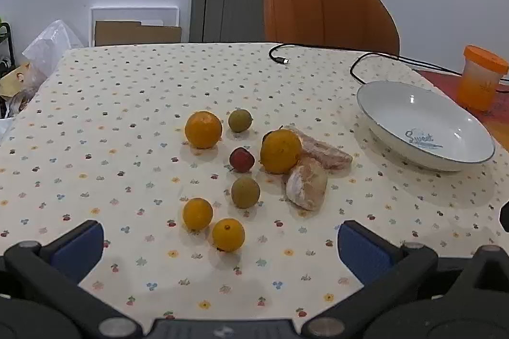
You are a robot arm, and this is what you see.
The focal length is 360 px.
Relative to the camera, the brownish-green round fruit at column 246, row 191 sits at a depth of 30 centimetres.
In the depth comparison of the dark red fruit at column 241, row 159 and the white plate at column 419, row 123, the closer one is the dark red fruit.
